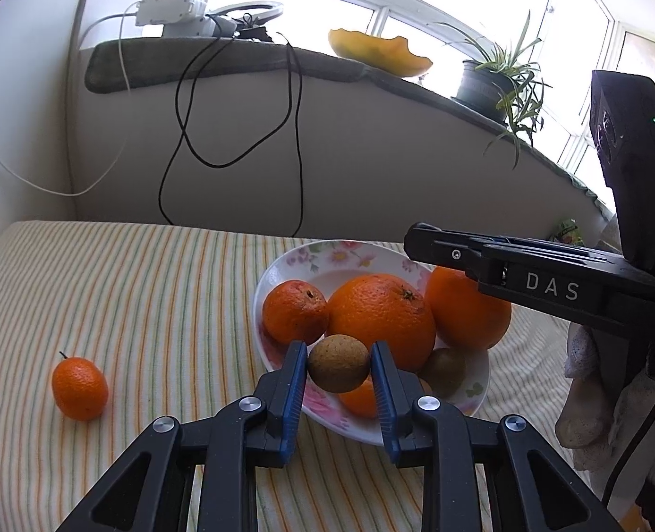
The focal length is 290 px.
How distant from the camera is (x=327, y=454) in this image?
138 millimetres

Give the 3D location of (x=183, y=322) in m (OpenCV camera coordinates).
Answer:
(-0.099, 0.038, 0.180)

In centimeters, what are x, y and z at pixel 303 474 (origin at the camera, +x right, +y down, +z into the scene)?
(-1.4, 11.1, 12.6)

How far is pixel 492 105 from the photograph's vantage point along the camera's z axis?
1.446 feet

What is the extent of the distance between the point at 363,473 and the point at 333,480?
1.8 cm

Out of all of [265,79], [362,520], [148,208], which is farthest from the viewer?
[148,208]

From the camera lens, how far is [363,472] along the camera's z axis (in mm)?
133

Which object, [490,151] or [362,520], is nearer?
[362,520]

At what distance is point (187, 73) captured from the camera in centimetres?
28.3

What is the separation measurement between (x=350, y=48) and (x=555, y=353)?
1.686ft

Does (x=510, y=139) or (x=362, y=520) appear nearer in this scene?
(x=362, y=520)

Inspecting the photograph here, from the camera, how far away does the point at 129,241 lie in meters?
0.221

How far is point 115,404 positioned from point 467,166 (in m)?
0.601

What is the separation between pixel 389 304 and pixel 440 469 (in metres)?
0.112

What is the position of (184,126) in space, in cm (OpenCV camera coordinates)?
(-18.4, -17.9, 30.9)

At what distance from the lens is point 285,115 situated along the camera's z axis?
36.9 centimetres

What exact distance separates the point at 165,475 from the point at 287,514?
100mm

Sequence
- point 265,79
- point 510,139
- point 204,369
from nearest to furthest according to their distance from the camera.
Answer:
point 204,369, point 265,79, point 510,139

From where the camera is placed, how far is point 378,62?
1.166 ft

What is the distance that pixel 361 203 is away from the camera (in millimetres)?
499

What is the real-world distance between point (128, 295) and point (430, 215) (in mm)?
527

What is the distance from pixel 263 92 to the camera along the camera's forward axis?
0.339 m

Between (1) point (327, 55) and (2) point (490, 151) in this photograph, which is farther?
(2) point (490, 151)
